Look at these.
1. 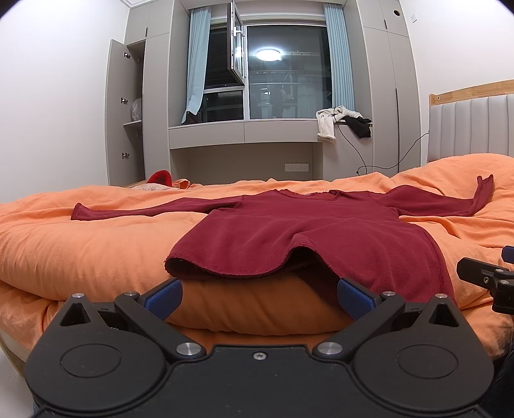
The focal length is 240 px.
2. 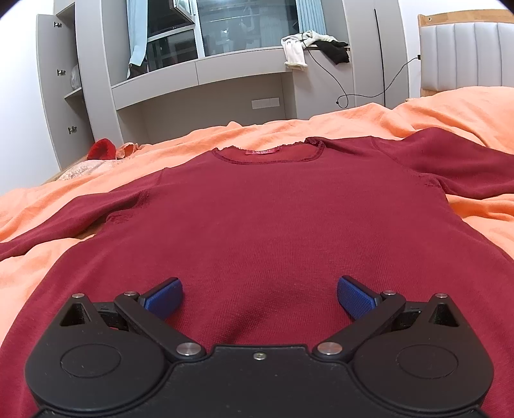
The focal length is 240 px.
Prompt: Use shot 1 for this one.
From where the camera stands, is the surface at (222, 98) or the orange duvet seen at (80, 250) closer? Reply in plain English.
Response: Out of the surface at (222, 98) and the orange duvet seen at (80, 250), closest to the camera is the orange duvet seen at (80, 250).

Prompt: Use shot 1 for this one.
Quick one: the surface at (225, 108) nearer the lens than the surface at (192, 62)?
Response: no

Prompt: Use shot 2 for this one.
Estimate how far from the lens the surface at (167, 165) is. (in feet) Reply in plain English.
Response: Relative to the camera, the surface at (167, 165) sits at a depth of 1.4 feet.

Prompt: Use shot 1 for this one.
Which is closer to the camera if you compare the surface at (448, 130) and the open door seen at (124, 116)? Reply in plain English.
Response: Checking the surface at (448, 130) against the open door seen at (124, 116), the one with less depth is the surface at (448, 130).

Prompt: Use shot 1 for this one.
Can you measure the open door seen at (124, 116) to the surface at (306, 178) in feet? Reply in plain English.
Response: distance from the open door seen at (124, 116) to the surface at (306, 178) is roughly 6.7 feet

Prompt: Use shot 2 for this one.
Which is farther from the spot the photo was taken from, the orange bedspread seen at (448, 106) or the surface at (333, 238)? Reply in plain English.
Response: Seen from the camera, of the orange bedspread seen at (448, 106) and the surface at (333, 238) the further one is the orange bedspread seen at (448, 106).

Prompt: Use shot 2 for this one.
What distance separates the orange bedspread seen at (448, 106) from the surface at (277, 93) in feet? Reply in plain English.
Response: The distance of the orange bedspread seen at (448, 106) from the surface at (277, 93) is about 6.2 feet.

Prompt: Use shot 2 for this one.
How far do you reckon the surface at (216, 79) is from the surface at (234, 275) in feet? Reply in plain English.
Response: The estimated distance from the surface at (234, 275) to the surface at (216, 79) is 5.6 feet.

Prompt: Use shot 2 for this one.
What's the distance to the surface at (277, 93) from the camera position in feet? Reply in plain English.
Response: Measured from the camera, the surface at (277, 93) is 6.7 feet away.

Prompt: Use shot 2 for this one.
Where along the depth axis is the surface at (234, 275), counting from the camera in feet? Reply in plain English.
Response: The surface at (234, 275) is at a depth of 0.5 feet.

